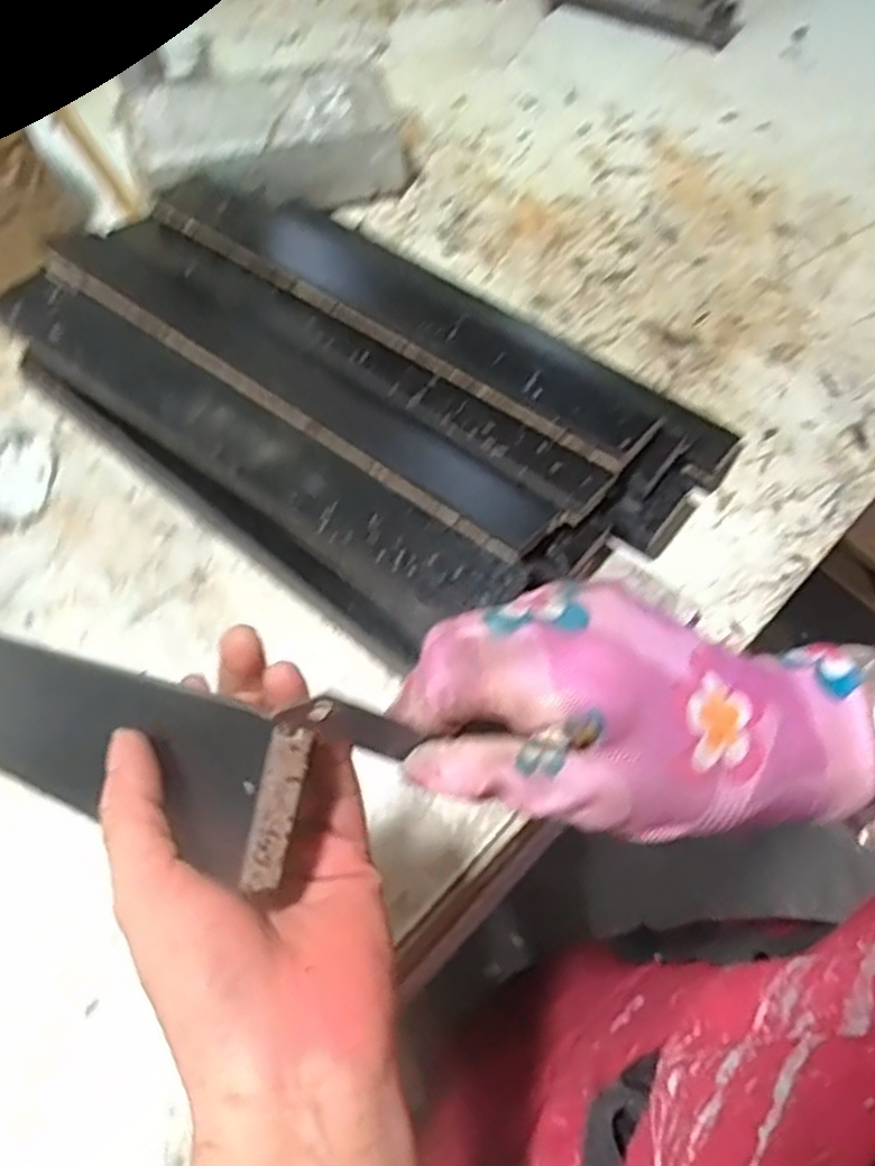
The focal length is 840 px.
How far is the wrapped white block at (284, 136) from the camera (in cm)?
67.1
